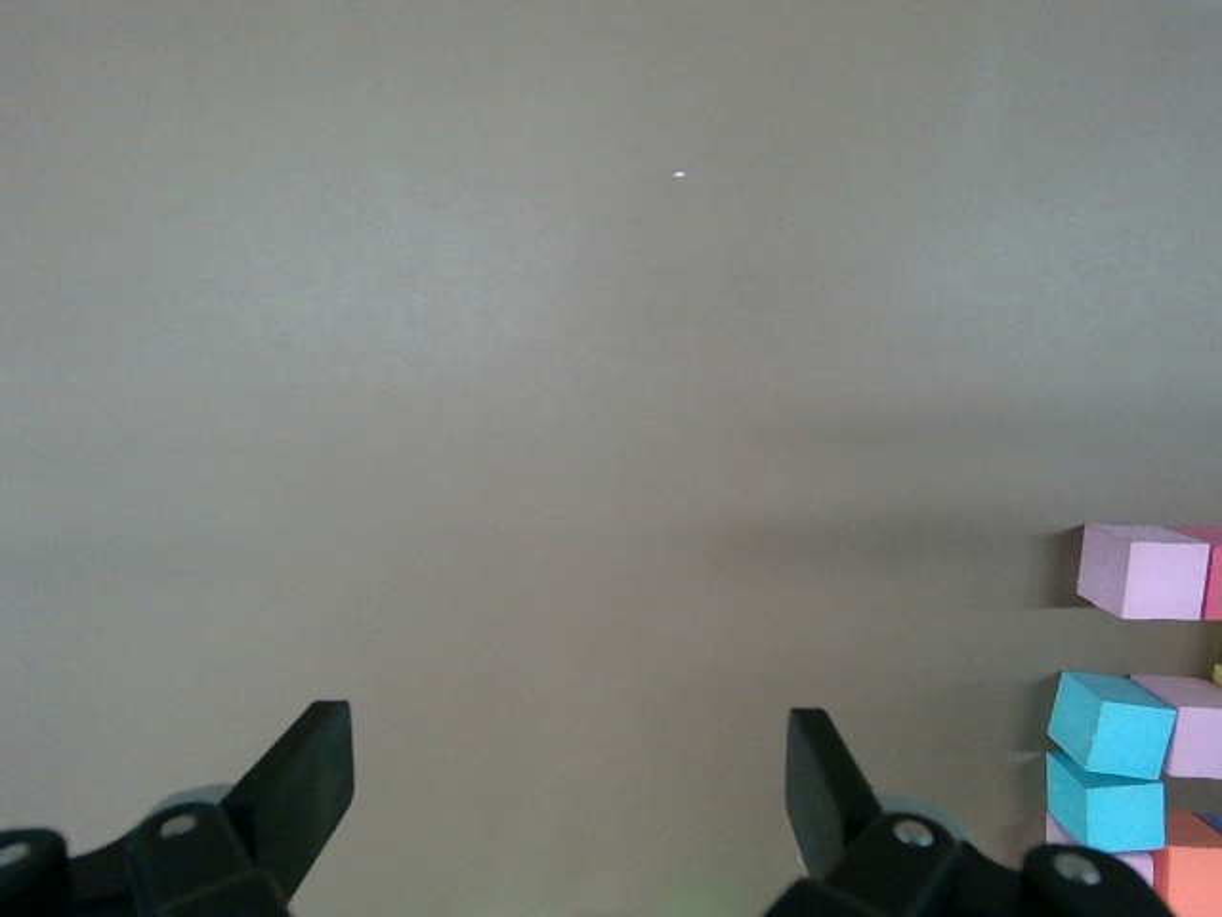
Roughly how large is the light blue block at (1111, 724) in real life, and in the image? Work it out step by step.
Real span ≈ 8.3 cm
Opposite edges: (1100, 773), (1122, 678)
Span in pixels = √((1122 - 1100)² + (773 - 678)²) = 98 px
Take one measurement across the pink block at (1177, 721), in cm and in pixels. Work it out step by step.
Real span ≈ 8.1 cm
Opposite edges: (1177, 677), (1177, 776)
Span in pixels = 776 - 677 = 99 px
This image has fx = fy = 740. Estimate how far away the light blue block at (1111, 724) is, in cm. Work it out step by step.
Distance from the camera = focal length × real span / span in pixels = 740 × 8.3 / 98 = 62.7 cm
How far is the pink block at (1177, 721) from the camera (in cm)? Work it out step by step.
Distance from the camera = focal length × real span / span in pixels = 740 × 8.1 / 99 = 60.5 cm
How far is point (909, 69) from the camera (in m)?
0.564
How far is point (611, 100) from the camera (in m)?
0.576
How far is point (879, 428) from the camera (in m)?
0.610
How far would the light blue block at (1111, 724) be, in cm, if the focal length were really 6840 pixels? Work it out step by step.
Distance from the camera = focal length × real span / span in pixels = 6840 × 8.3 / 98 = 579.3 cm
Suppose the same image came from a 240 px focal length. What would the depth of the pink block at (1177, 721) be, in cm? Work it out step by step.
Distance from the camera = focal length × real span / span in pixels = 240 × 8.1 / 99 = 19.6 cm
